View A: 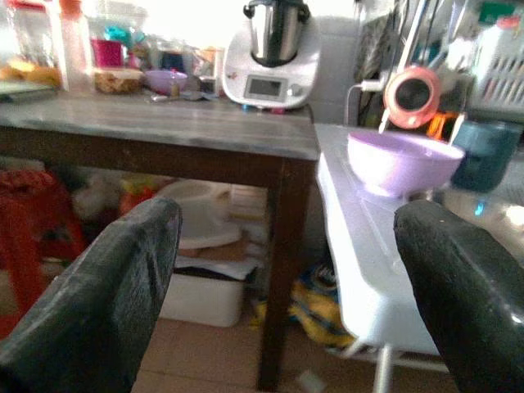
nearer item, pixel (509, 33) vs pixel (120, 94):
pixel (509, 33)
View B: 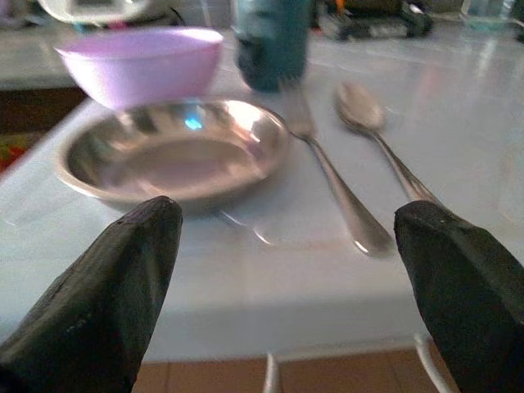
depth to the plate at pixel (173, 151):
0.25 metres
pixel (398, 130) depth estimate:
0.28 metres
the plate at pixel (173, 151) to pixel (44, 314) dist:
0.20 metres
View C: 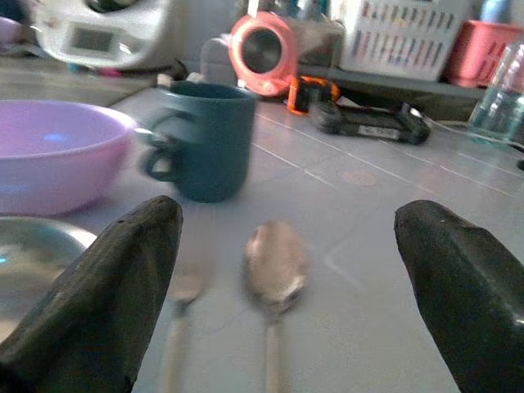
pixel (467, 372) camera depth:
0.07 metres
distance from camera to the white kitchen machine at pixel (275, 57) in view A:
0.98 metres
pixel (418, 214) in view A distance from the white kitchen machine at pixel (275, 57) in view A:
0.98 metres
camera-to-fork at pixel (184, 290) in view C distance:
0.19 metres
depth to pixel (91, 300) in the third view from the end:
0.06 metres
